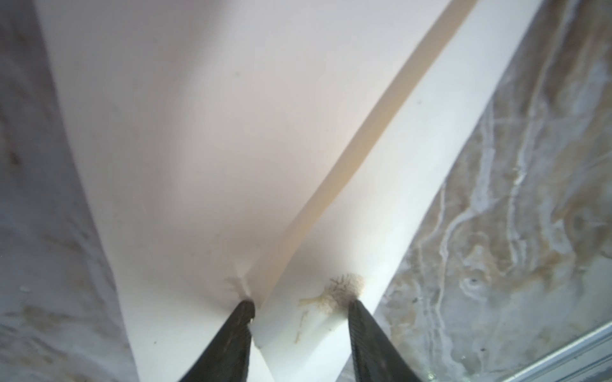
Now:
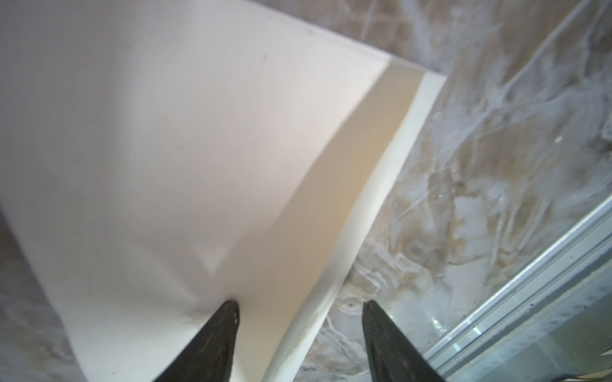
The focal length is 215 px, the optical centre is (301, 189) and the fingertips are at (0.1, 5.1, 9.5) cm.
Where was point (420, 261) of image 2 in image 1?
[575, 239]
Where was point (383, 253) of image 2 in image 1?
[544, 215]
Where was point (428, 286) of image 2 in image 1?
[563, 279]
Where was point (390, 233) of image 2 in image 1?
[568, 187]
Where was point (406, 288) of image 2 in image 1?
[539, 276]
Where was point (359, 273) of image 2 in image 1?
[506, 236]
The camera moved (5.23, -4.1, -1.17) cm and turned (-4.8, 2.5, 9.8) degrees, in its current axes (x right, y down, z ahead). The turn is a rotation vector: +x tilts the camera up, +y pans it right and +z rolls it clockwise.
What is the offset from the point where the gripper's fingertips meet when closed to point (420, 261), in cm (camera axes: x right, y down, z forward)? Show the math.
Match in image 1: (575, 239)
Lens distortion: small
With the camera's turn undone = (575, 239) rotated by (4.8, -2.5, -9.8) degrees = (553, 175)
Disparity in x = 553 - 420 = 133 px
Pixels from centre = 553 - 301 = 252 px
Depth = (focal length * move right - pixels from centre * move ahead) / disparity = (215 * 5.23 - 252 * (-1.17)) / 133 = (1124.45 - (-294.84)) / 133 = 1419.29 / 133 = 10.7 cm
Right of the camera ~ 6.0 cm
Down from the camera ~ 3.3 cm
From the fingertips = (right, down, depth) - fingertips = (6.0, 3.3, 10.7) - (0.1, 5.1, 9.5) = (5.9, -1.8, 1.2) cm
Is that point where the fingertips would close? no
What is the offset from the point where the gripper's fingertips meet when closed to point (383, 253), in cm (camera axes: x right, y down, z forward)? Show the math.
Match in image 1: (544, 215)
Lens distortion: small
With the camera's turn undone = (544, 215) rotated by (4.8, -2.5, -9.8) degrees = (523, 157)
Disparity in x = 523 - 383 = 140 px
Pixels from centre = 523 - 301 = 222 px
Depth = (focal length * move right - pixels from centre * move ahead) / disparity = (215 * 5.23 - 222 * (-1.17)) / 140 = (1124.45 - (-259.74)) / 140 = 1384.19 / 140 = 9.9 cm
Right of the camera = (x - centre x) * depth / focal length = (383 - 301) * 9.9 / 215 = 3.8 cm
Down from the camera = (y - centre y) * depth / focal length = (253 - 189) * 9.9 / 215 = 2.9 cm
From the fingertips = (right, down, depth) - fingertips = (3.8, 2.9, 9.9) - (0.1, 5.1, 9.5) = (3.7, -2.2, 0.4) cm
Is that point where the fingertips would close? no
